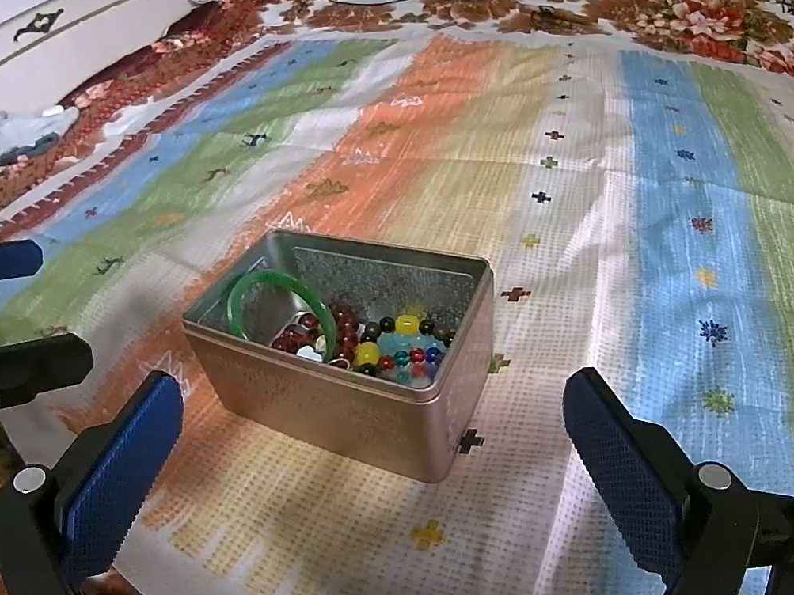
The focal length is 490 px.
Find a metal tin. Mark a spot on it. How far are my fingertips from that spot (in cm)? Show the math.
Where the fingertips would meet: pixel (384, 381), depth ≈ 12.9 cm
Metal tin: pixel (393, 426), depth ≈ 19.8 cm
Ahead = object depth - fingertip depth = 19.8 - 12.9 = 6.9 cm
Right of the fingertips ≈ 0.4 cm
Down from the fingertips ≈ 4.0 cm
Straight-line distance = √(ahead² + right² + down²) = √(6.9² + 0.4² + 4.0²) = 8.0 cm
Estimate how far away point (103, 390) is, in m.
0.280
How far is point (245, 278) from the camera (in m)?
0.280
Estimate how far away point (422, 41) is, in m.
0.774
